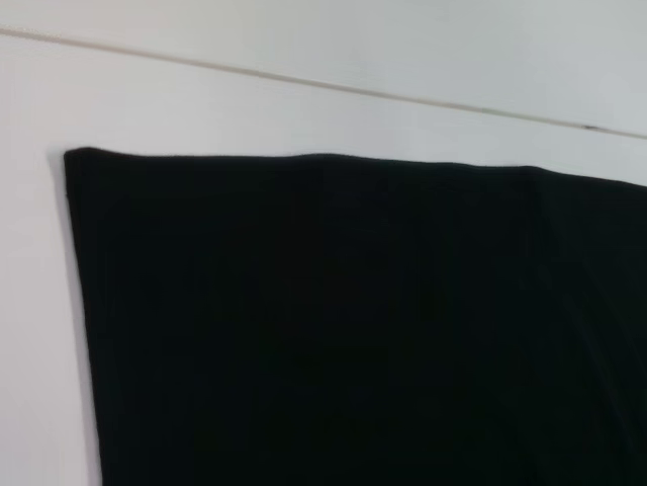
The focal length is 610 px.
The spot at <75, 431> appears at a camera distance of 20.8 centimetres.
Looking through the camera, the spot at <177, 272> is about 24.7 centimetres away.
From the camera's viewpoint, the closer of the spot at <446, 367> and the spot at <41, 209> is the spot at <41, 209>.
